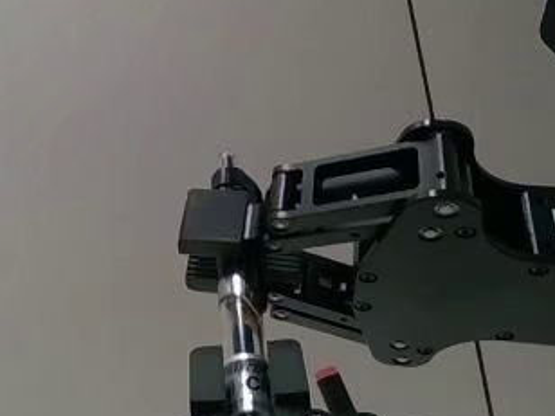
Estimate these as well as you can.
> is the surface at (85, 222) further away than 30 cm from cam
Yes
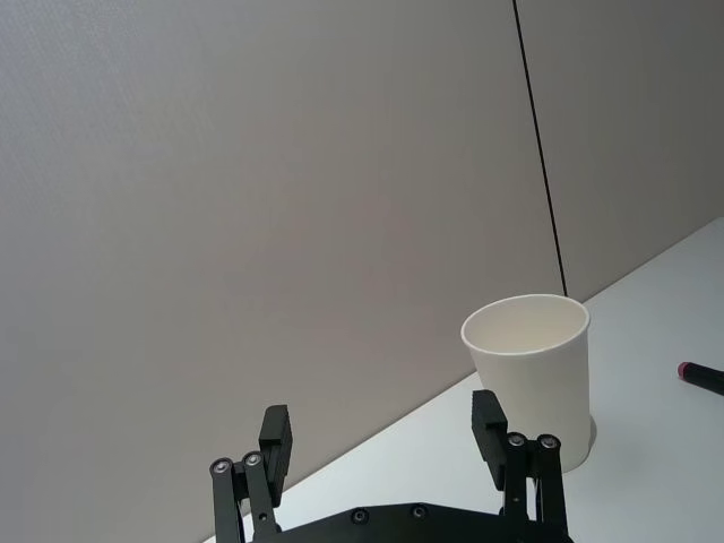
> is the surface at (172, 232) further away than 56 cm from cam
No
